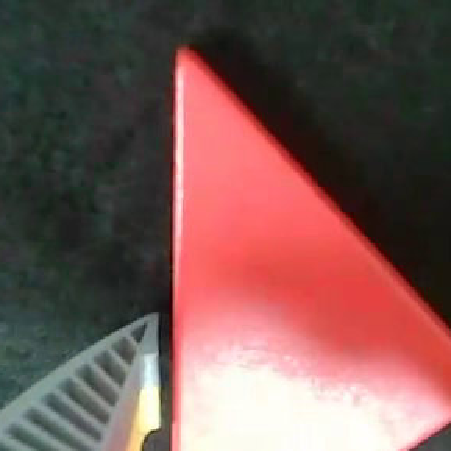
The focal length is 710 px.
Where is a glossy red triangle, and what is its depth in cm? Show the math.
Position in the image: (281, 347)
Edges: (172, 323), (442, 323)
Apparent span = 442 - 172 = 270 px
True span: about 3.9 cm
Distance from the camera = focal length * true span / apparent span = 710 * 3.9 / 270 = 10.3 cm
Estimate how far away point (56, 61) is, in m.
0.097
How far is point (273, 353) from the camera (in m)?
0.105
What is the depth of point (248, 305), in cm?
10.2
